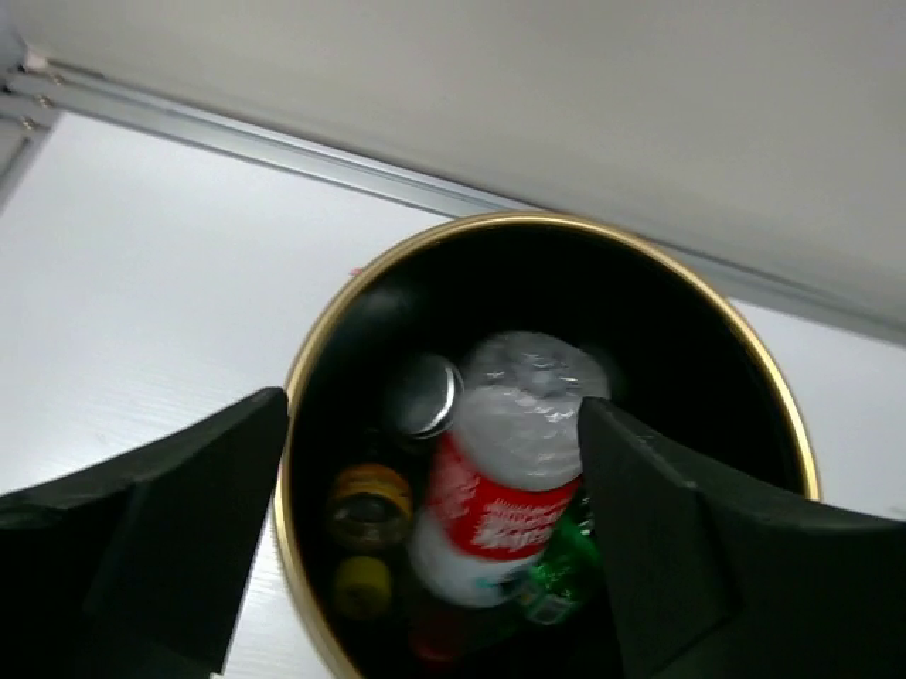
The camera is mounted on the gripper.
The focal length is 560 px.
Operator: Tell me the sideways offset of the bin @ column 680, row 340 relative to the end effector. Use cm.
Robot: Right by 11.9 centimetres.
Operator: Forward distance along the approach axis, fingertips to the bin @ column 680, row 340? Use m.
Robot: Around 0.097 metres.
